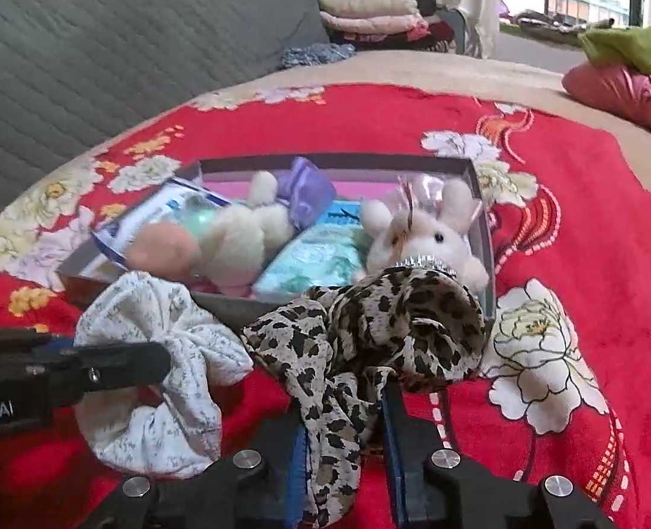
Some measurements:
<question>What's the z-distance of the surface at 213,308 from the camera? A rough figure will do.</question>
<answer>7 inches</answer>
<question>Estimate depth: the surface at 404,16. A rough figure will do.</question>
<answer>60 inches</answer>
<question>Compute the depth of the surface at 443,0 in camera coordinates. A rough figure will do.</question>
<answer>78 inches</answer>
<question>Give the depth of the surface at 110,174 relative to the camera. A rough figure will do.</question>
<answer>18 inches</answer>
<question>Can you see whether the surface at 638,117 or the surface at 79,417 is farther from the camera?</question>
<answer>The surface at 638,117</answer>
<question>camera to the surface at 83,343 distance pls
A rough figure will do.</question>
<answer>5 inches</answer>
